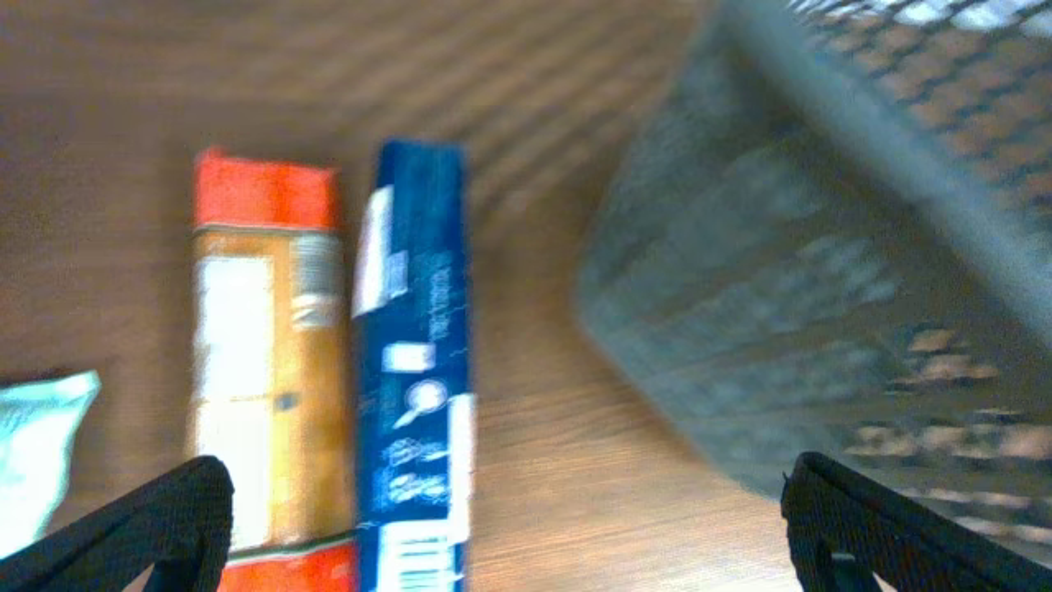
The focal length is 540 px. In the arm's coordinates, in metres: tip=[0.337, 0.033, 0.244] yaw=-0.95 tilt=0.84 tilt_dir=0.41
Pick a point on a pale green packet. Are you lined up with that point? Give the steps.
Pale green packet: at (41, 405)
Where the gripper would land, going straight down: (439, 494)
Gap right in the picture ≈ -0.207 m
Gap up in the picture ≈ 0.041 m
Picture right, in the arm's axes = (cos(yaw), sin(yaw)) = (cos(-0.95), sin(-0.95)) = (0.582, -0.813)
Picture up, in the arm's axes = (-sin(yaw), cos(yaw)) = (0.813, 0.582)
Move = gap right × picture right + gap up × picture up = -0.207 × (0.582, -0.813) + 0.041 × (0.813, 0.582) = (-0.087, 0.192) m
New position = tip + move = (0.337, 0.033) + (-0.087, 0.192) = (0.250, 0.225) m
Distance to move = √((-0.087)² + 0.192²) = 0.211 m
Lined up (within 0.02 m)? 0.211 ≥ 0.02, so no
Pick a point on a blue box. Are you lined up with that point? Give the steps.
Blue box: at (411, 282)
Where the gripper would land, going straight down: (439, 494)
Gap right in the picture ≈ -0.022 m
Gap up in the picture ≈ 0.112 m
Picture right, in the arm's axes = (cos(yaw), sin(yaw)) = (cos(-0.95), sin(-0.95)) = (0.582, -0.813)
Picture up, in the arm's axes = (-sin(yaw), cos(yaw)) = (0.813, 0.582)
Move = gap right × picture right + gap up × picture up = -0.022 × (0.582, -0.813) + 0.112 × (0.813, 0.582) = (0.078, 0.083) m
New position = tip + move = (0.337, 0.033) + (0.078, 0.083) = (0.415, 0.116) m
Distance to move = √(0.078² + 0.083²) = 0.114 m
Lined up (within 0.02 m)? 0.114 ≥ 0.02, so no
